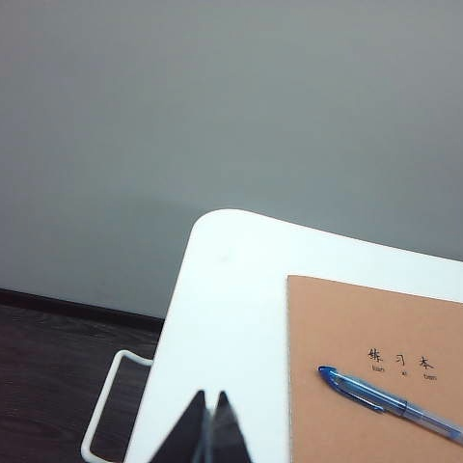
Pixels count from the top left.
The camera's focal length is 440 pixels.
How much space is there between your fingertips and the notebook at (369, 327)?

approx. 30.9 cm

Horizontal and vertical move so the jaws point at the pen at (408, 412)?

11.9 cm right and 18.5 cm down

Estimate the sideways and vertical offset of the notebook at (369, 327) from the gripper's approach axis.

10.9 cm right and 17.7 cm down

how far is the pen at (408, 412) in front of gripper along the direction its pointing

approx. 14.9 cm

